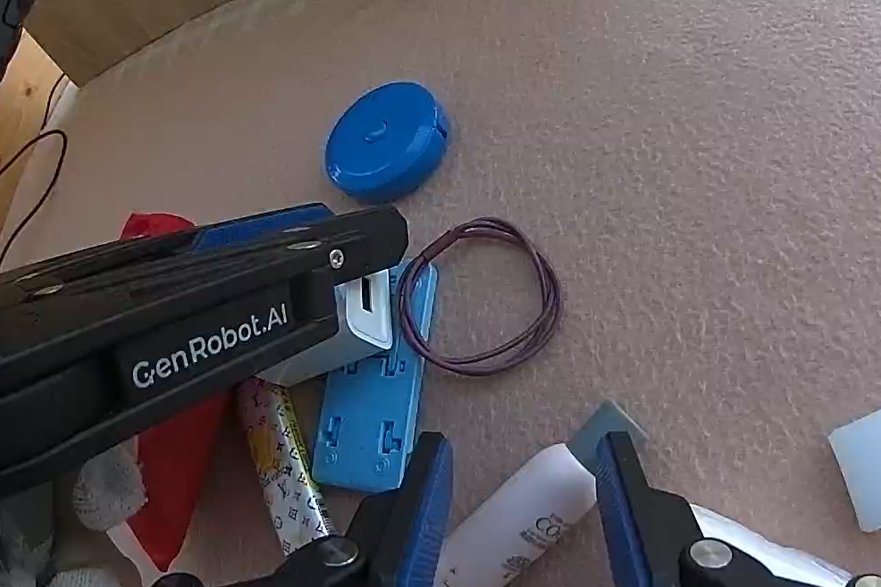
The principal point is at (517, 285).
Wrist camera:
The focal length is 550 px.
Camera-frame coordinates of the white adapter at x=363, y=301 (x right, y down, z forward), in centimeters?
-4.8, -0.2, 16.1
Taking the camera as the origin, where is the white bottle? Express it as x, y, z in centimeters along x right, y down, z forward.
0.4, 4.9, 13.0
